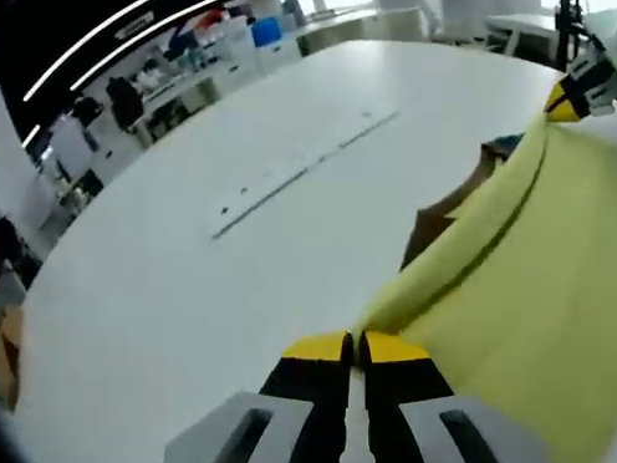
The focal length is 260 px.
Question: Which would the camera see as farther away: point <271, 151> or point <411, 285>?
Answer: point <271, 151>

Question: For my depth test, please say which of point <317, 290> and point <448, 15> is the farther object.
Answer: point <448, 15>

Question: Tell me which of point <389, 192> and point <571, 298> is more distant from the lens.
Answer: point <389, 192>

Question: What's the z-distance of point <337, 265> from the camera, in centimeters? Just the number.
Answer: 19.4

